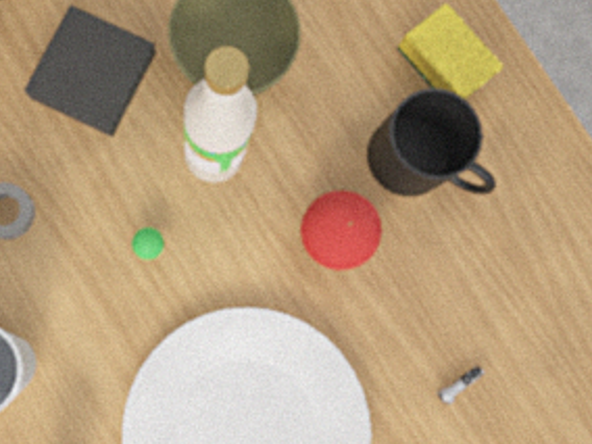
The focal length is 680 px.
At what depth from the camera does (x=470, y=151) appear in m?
0.670

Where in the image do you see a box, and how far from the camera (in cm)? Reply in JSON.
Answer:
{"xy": [90, 69], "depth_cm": 66.0}

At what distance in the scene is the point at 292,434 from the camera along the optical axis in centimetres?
65.8

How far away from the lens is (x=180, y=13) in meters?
0.676

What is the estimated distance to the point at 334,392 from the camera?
0.663 metres

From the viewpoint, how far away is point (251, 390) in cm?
65.8
